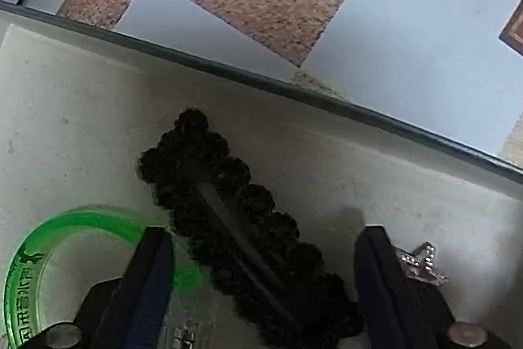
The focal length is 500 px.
Input: Need the black beaded hair clip at (251, 244)'s length.
Output: 0.078 m
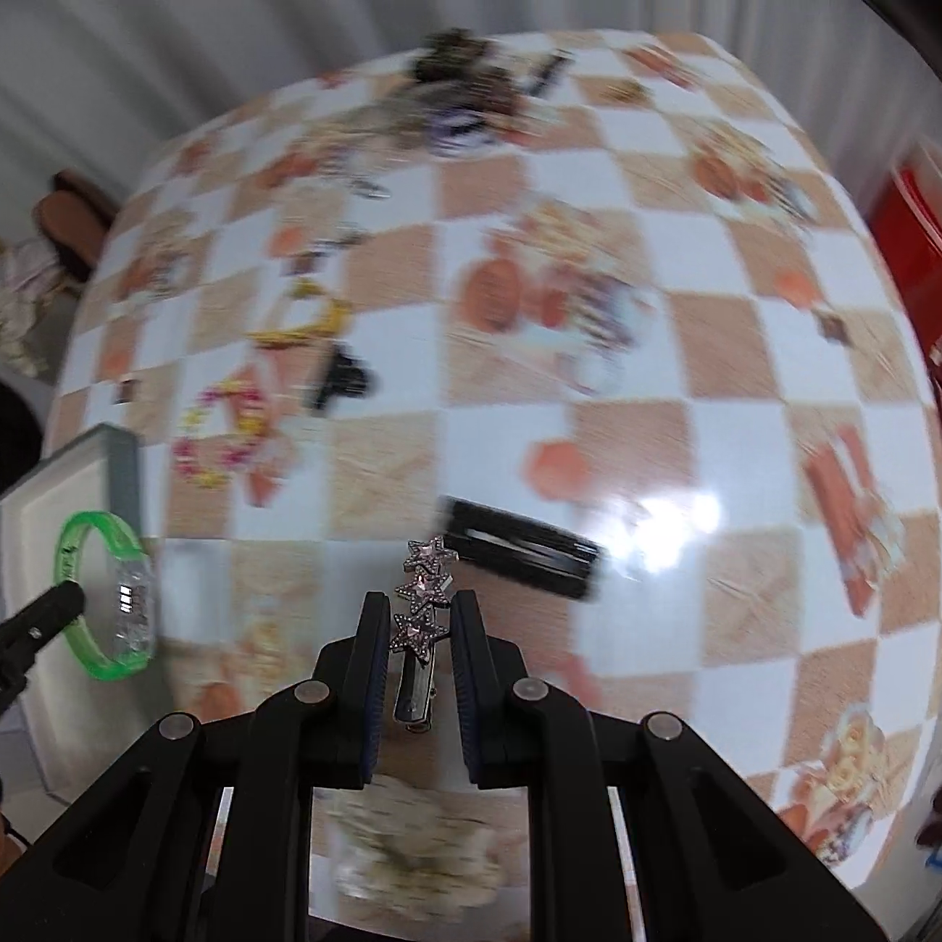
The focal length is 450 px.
Input: Need the black studded barrette at (519, 548)'s length.
Output: 0.075 m
